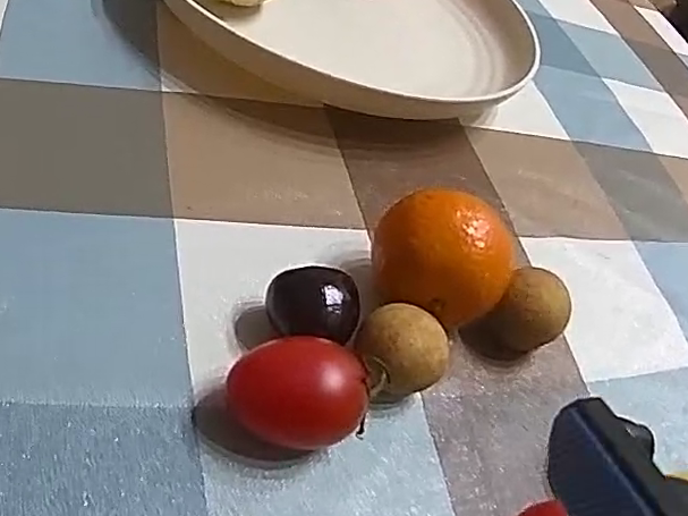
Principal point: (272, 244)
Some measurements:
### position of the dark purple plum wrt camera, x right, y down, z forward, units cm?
(1.7, 3.3, 21.2)

